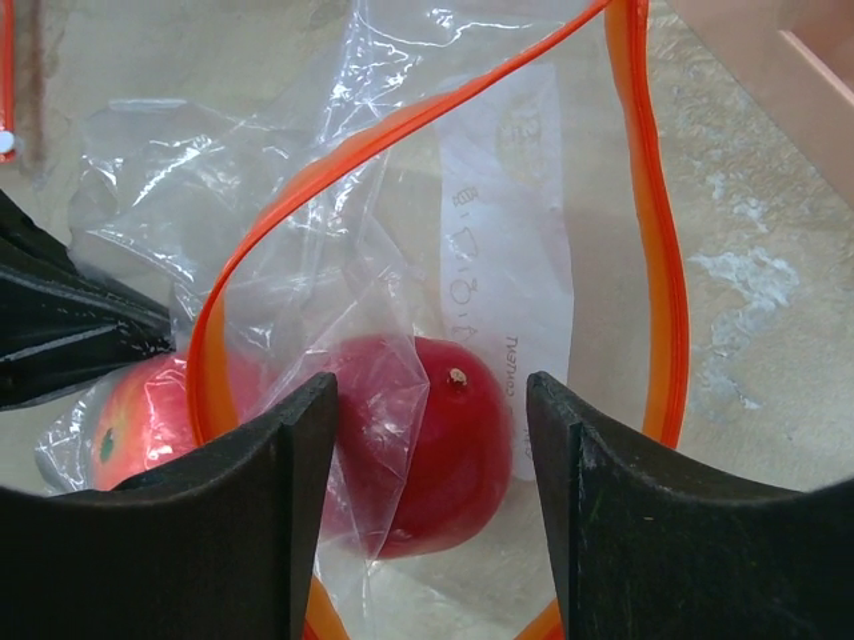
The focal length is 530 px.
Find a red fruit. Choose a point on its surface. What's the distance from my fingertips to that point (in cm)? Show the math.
Where the fingertips would meet: pixel (431, 382), depth ~ 15.0 cm
Red fruit: pixel (455, 487), depth ~ 15.0 cm
Ahead = object depth - fingertip depth = 15.0 - 15.0 = 0.0 cm
Right of the fingertips ~ 0.7 cm
Down from the fingertips ~ 3.0 cm
Total distance = sqrt(ahead**2 + right**2 + down**2) = sqrt(0.0**2 + 0.7**2 + 3.0**2) = 3.1 cm
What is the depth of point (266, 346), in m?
0.215
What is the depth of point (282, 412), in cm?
11.0
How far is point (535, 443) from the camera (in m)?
0.137
